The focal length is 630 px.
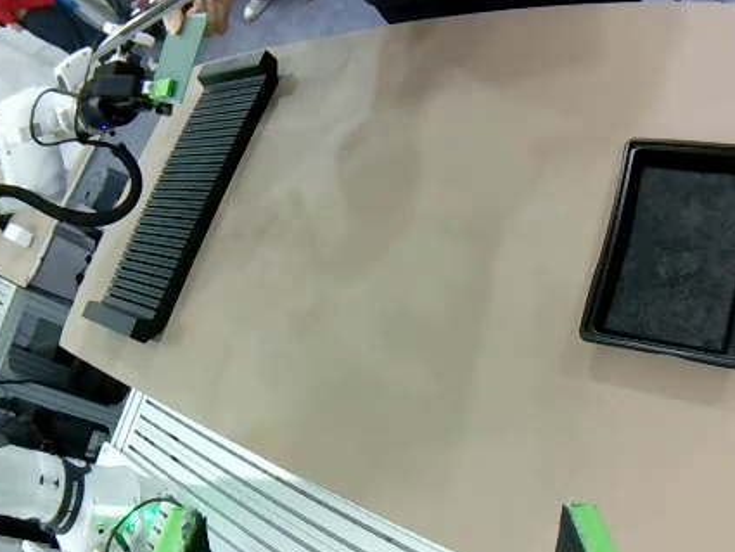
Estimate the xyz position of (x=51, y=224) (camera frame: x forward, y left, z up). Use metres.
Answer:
(1.775, 0.988, 0.182)

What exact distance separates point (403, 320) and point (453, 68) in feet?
1.067

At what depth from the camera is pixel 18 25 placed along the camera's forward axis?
114.47 inches

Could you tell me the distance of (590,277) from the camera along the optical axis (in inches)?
20.45

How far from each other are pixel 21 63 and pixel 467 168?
529.2 cm

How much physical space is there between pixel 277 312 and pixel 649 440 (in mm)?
448

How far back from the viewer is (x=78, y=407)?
2.071 meters

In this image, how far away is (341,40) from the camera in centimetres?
89.5

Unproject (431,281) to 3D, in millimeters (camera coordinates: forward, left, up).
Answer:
(619, -64, -5)

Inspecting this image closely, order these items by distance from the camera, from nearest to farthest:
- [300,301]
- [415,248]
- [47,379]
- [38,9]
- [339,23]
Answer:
1. [415,248]
2. [300,301]
3. [47,379]
4. [339,23]
5. [38,9]

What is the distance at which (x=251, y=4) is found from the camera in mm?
3212

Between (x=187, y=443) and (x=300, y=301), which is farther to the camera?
(x=187, y=443)

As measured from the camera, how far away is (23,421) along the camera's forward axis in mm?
2377

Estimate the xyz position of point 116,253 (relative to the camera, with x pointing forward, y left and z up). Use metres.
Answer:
(1.037, 0.441, 0.046)

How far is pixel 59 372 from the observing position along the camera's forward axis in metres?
2.253

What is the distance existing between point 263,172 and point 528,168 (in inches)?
15.87

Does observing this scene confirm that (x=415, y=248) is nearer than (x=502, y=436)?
No

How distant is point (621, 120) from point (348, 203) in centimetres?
32.8

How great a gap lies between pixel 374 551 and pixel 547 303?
375 millimetres

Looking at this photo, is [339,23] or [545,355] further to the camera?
[339,23]

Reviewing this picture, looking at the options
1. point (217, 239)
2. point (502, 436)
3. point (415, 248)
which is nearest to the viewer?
point (502, 436)

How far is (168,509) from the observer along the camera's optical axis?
91.1 centimetres

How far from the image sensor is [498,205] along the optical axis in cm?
60.8
